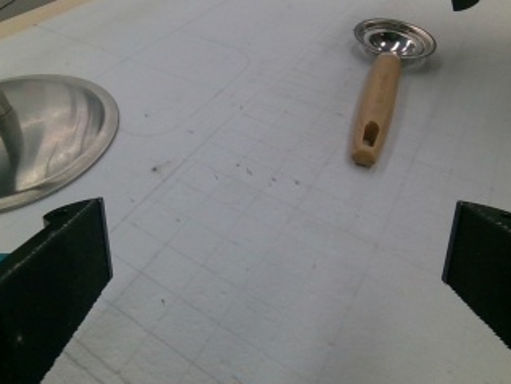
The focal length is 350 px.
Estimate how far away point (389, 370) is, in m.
0.143
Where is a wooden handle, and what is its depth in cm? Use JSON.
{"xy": [378, 100], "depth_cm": 25.4}
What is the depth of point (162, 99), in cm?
28.1
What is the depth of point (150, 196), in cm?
20.8
